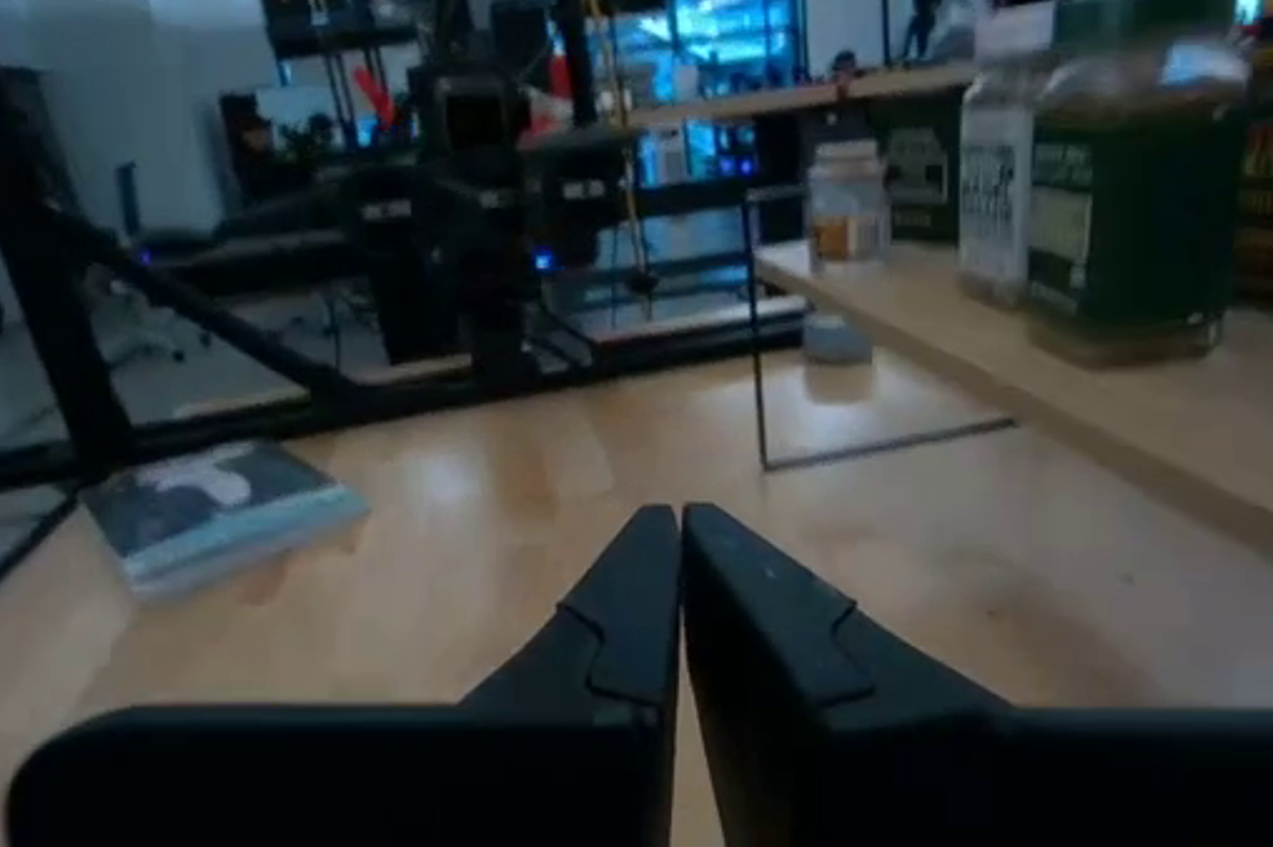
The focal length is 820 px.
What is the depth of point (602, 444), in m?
0.625
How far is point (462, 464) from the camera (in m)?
0.627
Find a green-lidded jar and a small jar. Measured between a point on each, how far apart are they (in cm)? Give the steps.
Green-lidded jar: pixel (1138, 124), depth: about 22.6 cm
Small jar: pixel (850, 216), depth: about 40.5 cm
Gap across the image: about 3.0 cm
Depth gap = 40.5 - 22.6 = 17.9 cm
Distance = sqrt(gap across the image^2 + depth gap^2) = sqrt(3.0^2 + 17.9^2) = 18.1 cm
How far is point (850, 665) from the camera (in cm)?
6.4
